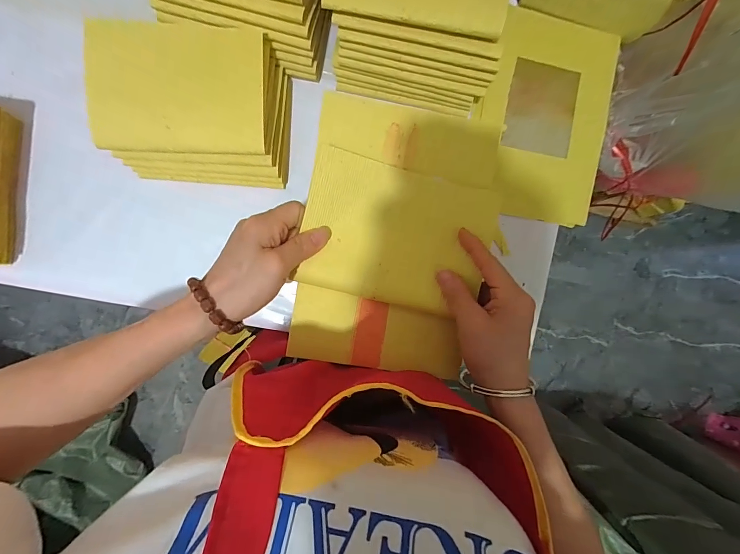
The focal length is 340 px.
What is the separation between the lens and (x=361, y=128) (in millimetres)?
298

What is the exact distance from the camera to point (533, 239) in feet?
1.392

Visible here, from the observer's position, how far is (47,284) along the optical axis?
0.392 metres

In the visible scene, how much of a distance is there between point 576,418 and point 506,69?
1513 millimetres

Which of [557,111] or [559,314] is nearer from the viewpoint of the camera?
[557,111]

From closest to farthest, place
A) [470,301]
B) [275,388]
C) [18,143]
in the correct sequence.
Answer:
[275,388] → [470,301] → [18,143]

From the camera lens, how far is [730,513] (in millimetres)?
922

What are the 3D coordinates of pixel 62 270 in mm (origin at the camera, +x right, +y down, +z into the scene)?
(-359, -7, 402)

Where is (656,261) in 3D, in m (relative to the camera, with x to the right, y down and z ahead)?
(1.173, -0.064, 1.409)

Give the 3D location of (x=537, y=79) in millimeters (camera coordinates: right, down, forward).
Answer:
(203, -239, 416)

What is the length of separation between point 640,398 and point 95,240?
1897 millimetres

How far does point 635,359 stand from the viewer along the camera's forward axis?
1.439m

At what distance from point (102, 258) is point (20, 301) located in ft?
3.751

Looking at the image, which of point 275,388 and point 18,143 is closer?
point 275,388

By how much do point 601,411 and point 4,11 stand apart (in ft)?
6.424

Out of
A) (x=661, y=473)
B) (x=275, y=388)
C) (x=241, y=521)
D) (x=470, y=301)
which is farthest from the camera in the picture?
(x=661, y=473)

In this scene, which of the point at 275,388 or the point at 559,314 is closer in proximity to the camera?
the point at 275,388

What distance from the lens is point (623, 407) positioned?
1454 mm

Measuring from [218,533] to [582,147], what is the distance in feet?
1.667

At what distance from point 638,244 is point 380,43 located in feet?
4.979

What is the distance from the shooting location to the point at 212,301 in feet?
0.778

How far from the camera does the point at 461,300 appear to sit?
275 millimetres

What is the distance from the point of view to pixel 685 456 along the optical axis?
3.874 ft
